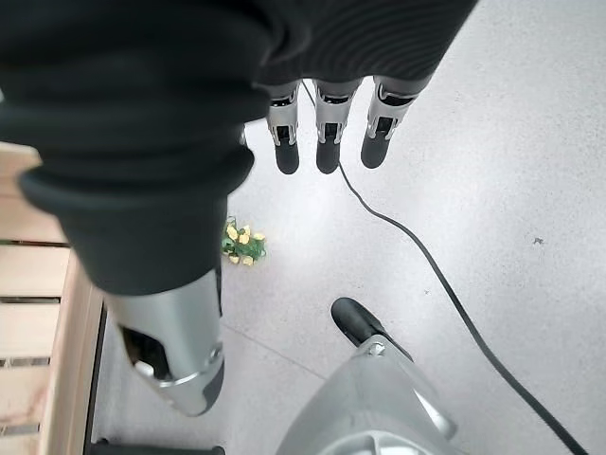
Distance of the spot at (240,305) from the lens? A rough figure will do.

68cm

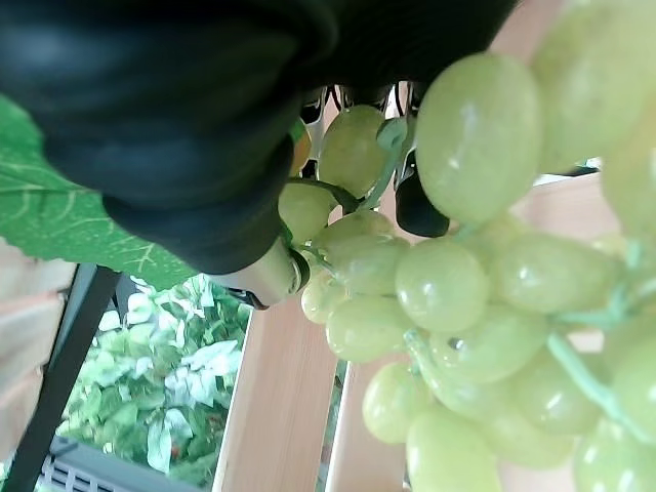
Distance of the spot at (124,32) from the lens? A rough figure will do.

4cm

